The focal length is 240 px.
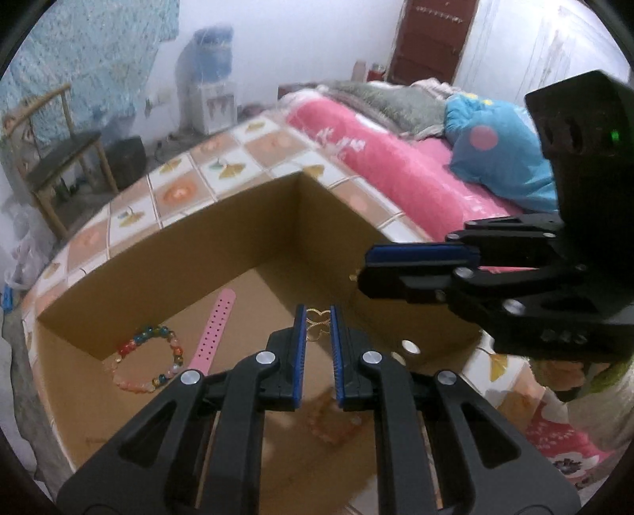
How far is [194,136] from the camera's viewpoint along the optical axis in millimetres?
1357

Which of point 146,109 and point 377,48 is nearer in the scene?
point 146,109

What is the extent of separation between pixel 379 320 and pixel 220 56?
1632 mm

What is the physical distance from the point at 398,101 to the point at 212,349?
683mm

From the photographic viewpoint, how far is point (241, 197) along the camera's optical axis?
19.9 centimetres

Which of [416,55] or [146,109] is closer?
[146,109]

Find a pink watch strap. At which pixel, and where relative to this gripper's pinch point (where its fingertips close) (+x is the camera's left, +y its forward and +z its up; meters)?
(214, 329), offset (0.108, 0.095, -0.045)

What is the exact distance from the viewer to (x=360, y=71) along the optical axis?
1007 millimetres

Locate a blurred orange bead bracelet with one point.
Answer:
(329,420)

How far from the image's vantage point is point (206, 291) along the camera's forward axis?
9.66 inches

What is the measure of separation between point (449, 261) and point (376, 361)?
0.185 feet

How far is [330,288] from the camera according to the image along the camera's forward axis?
0.280m

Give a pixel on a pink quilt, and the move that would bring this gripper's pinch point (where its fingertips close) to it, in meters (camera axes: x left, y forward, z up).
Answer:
(396, 166), offset (-0.146, 0.288, 0.194)

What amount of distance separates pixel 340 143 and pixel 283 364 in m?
0.471

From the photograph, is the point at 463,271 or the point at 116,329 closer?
the point at 463,271

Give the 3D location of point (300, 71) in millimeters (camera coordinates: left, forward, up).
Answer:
(155, 1668, 1546)

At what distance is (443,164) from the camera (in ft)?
1.585

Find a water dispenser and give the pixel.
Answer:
(210, 79)

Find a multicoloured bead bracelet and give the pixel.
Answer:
[149,359]

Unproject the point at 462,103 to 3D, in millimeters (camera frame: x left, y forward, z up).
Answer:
(-510, 636, 527)

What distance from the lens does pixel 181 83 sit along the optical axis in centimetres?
114.0

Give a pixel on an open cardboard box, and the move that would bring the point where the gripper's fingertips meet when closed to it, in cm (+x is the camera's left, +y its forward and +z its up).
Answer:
(222, 222), offset (8.5, 7.2, 6.1)

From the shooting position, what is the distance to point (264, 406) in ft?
0.216
